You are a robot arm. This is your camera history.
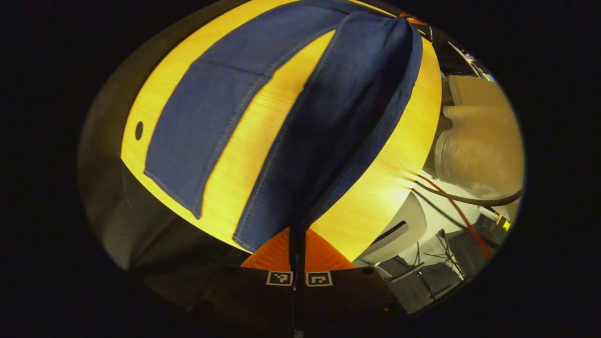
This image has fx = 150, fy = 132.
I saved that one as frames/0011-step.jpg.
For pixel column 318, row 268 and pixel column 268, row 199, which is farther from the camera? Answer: pixel column 268, row 199
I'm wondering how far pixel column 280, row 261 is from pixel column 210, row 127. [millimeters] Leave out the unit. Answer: 162
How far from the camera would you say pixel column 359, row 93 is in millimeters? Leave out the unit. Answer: 120
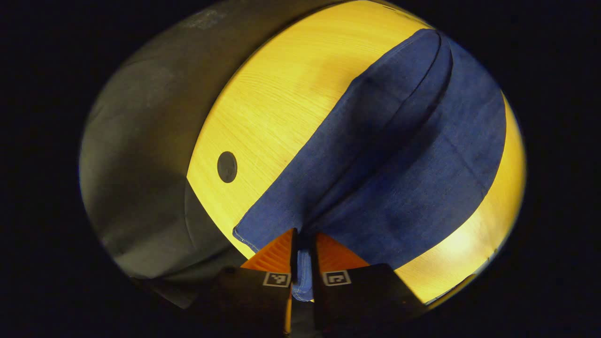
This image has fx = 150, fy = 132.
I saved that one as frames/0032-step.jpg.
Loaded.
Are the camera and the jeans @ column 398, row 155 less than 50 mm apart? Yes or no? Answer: No
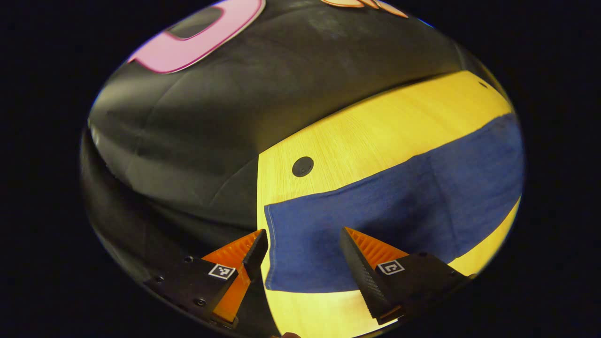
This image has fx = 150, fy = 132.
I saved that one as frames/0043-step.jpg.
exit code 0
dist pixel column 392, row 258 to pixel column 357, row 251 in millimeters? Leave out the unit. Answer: 29
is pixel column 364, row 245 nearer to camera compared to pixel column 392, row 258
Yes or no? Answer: No
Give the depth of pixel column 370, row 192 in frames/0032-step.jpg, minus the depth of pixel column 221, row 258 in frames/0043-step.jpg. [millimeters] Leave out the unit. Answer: 51
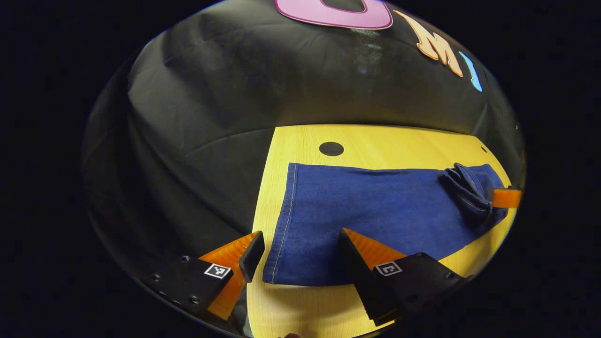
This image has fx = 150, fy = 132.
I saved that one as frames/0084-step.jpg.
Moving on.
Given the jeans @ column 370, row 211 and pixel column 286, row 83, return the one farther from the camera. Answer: pixel column 286, row 83
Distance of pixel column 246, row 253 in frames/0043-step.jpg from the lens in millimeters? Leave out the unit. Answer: 93
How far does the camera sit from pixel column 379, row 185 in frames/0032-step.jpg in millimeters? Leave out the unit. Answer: 129
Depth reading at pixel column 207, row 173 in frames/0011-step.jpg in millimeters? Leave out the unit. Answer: 155
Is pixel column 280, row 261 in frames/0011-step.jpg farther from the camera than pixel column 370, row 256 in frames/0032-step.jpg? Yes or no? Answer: No
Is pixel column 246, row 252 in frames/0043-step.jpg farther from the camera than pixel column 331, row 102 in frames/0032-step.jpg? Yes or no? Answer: No
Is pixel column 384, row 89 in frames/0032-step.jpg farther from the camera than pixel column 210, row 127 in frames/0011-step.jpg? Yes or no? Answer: No
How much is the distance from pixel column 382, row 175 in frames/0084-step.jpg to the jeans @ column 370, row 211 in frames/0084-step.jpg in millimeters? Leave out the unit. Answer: 87
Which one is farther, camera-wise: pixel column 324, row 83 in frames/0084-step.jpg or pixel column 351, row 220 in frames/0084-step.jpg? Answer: pixel column 324, row 83 in frames/0084-step.jpg
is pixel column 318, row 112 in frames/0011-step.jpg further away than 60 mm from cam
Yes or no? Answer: Yes
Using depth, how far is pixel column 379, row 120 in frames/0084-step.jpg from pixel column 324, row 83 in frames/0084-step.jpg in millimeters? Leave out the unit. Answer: 201
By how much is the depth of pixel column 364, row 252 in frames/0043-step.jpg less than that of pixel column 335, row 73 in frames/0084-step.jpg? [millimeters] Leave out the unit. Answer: 185
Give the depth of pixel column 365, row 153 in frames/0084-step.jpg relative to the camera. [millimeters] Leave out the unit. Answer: 298
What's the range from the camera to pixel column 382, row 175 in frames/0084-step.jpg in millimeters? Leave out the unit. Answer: 239
